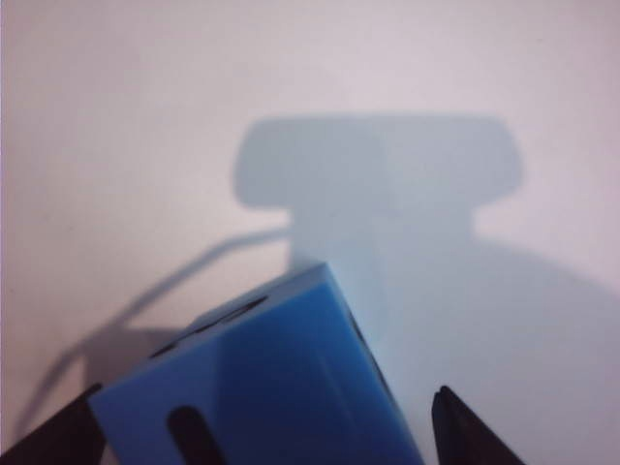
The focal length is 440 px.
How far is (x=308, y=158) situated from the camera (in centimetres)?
13.1

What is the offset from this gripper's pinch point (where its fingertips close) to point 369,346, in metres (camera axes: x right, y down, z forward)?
(0.025, -0.003, 0.036)

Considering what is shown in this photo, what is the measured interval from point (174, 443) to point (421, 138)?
0.10 metres

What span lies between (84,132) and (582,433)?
173 mm

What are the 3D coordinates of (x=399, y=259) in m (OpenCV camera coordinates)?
(0.025, 0.008, 0.131)

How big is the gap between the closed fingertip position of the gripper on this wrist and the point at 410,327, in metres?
0.05

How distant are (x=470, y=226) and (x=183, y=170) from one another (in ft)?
0.28

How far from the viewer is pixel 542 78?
13.0 cm

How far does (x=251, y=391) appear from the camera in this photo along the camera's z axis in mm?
80

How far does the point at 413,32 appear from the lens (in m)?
0.13

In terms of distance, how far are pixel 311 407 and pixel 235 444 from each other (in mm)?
15

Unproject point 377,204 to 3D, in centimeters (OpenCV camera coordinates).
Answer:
(1.8, -0.8, 13.1)

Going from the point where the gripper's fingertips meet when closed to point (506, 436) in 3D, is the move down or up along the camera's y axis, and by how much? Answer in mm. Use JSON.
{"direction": "down", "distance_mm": 23}

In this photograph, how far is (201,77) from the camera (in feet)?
0.43

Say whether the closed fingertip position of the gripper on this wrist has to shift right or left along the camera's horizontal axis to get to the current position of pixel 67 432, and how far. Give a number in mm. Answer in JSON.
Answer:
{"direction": "left", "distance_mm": 35}

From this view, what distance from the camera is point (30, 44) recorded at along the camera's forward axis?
0.437ft

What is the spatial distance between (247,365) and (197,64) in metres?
0.09

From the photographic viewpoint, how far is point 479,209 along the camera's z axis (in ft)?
0.43

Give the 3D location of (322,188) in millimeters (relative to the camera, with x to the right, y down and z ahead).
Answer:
(2, -13, 131)

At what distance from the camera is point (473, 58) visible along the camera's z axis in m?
0.13

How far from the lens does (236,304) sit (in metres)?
0.13

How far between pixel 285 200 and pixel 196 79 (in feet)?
0.15
